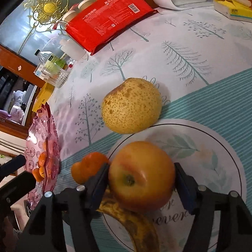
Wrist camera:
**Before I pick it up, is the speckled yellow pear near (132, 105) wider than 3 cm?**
Yep

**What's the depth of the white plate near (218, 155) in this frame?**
10.9 cm

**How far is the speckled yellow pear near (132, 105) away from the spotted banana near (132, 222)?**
12.0 cm

